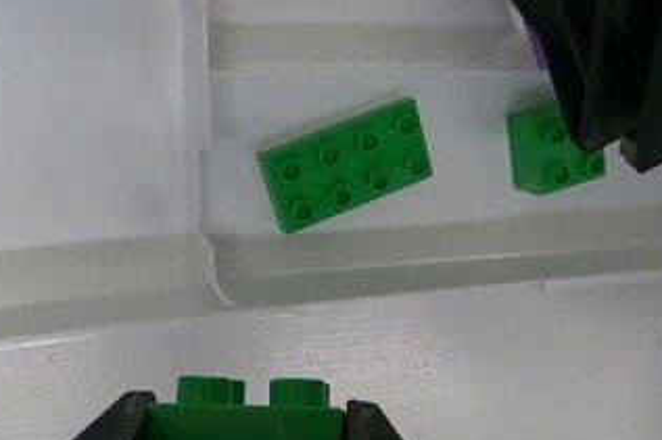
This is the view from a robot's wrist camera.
Query: If the right half of the photo were blacked out, could you still see the part of the white tray located at [51, 292]?
Result: yes
Query: From the viewpoint of someone facing the lens, which side is the four-stud green brick located at [546, 155] on when compared to the eight-stud green brick located at [349, 165], right or left?
Result: left
Query: If this photo were printed on thin paper, held up to a light and viewed from the back, on which side would the white tray located at [51, 292] be: left or right?
Result: right
Query: If the eight-stud green brick located at [349, 165] were mistakenly moved to exactly where the four-stud green brick located at [546, 155] is, would it shift to the right or left?
Result: right
